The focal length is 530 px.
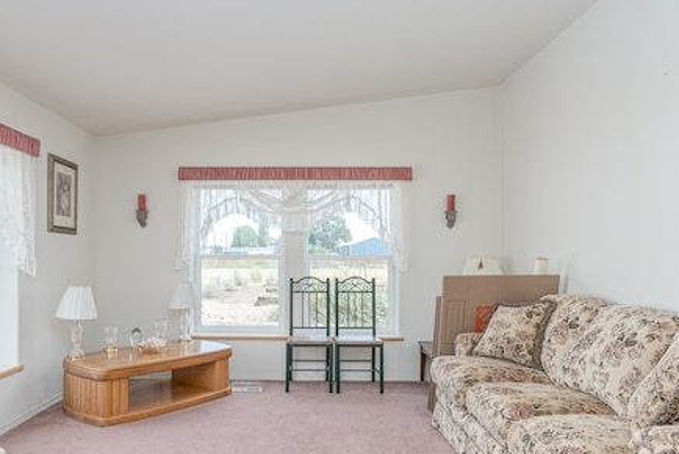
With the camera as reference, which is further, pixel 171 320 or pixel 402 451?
pixel 171 320

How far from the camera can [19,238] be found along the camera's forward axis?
332cm

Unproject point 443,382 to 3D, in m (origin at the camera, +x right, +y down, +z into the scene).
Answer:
(0.61, 0.93, 3.18)

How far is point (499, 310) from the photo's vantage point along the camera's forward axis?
3.56m

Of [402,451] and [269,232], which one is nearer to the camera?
[402,451]

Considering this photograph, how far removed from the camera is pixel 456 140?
15.8 ft

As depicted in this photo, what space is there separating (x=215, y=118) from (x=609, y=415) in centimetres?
361

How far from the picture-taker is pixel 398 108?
479 centimetres

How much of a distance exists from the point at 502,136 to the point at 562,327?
221cm

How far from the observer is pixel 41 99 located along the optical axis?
357 centimetres

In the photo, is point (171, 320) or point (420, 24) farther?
point (171, 320)

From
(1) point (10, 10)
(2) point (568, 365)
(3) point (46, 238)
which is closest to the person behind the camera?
(1) point (10, 10)

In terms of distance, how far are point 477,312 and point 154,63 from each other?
2.66 meters

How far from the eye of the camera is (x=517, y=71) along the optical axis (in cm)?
448

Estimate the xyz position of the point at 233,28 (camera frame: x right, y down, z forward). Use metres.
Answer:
(-0.57, -1.06, 2.85)

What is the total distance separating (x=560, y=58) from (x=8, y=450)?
4.29 meters

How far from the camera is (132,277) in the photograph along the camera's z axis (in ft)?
15.1

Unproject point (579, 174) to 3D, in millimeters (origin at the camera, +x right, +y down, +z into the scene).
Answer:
(1546, -335, 3587)

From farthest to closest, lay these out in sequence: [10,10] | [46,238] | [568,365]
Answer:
1. [46,238]
2. [568,365]
3. [10,10]

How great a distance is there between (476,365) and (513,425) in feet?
3.03

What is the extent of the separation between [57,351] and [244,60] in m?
2.61

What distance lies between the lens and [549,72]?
396 centimetres

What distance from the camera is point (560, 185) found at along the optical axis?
3.82m
